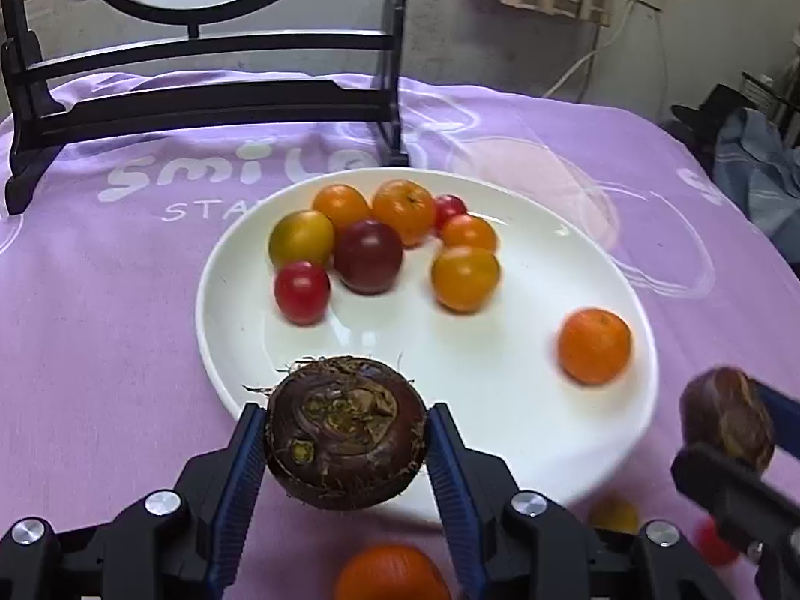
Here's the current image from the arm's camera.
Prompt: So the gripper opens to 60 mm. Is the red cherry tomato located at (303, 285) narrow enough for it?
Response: Yes

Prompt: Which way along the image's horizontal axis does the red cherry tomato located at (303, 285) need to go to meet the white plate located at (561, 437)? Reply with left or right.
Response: Right

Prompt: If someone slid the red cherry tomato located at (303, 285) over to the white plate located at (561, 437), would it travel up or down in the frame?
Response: Down

